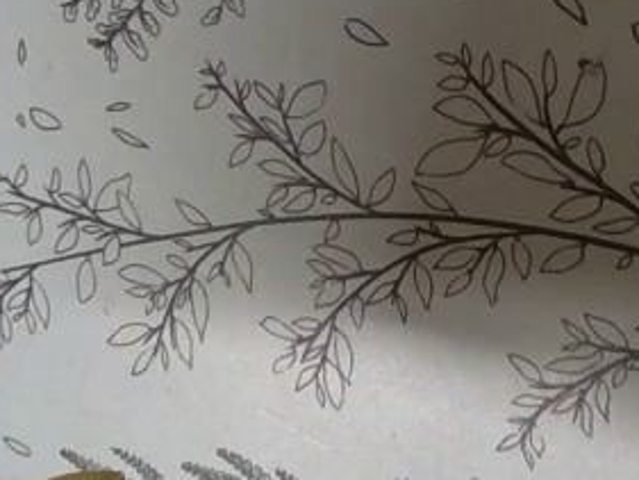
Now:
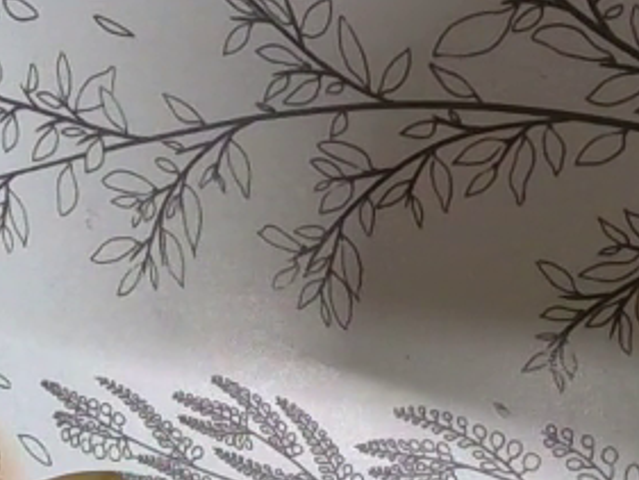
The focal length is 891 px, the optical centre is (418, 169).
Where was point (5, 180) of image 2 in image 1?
[29, 270]
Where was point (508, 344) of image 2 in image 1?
[483, 426]
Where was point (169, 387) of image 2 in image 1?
[178, 458]
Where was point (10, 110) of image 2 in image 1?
[34, 208]
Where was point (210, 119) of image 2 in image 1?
[216, 222]
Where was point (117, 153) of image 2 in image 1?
[132, 249]
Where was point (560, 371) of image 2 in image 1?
[530, 451]
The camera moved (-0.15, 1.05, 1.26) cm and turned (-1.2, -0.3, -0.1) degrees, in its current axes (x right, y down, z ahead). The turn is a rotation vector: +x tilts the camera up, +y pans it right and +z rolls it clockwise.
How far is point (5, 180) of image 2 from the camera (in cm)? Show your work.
Same point in image 1: (29, 270)
Lens distortion: small
Corrected for the turn = (29, 270) rotated by (1.2, 0.3, 0.1) degrees = (35, 250)
Shift in y = 250 - 180 = 70 px
Pixels from centre = 250 - 169 = 81 px
Depth = (focal length * move down - pixels from centre * move ahead) / shift = (891 * 1.05 - 81 * 1.26) / 70 = (935.55 - 102.06) / 70 = 833.49 / 70 = 11.9 cm
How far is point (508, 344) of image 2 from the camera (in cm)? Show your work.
Same point in image 1: (483, 426)
Lens distortion: small
Corrected for the turn = (483, 426) rotated by (1.2, 0.3, 0.1) degrees = (487, 406)
Shift in y = 406 - 344 = 62 px
Pixels from centre = 406 - 169 = 237 px
Depth = (focal length * move down - pixels from centre * move ahead) / shift = (891 * 1.05 - 237 * 1.26) / 62 = (935.55 - 298.62) / 62 = 636.93 / 62 = 10.3 cm
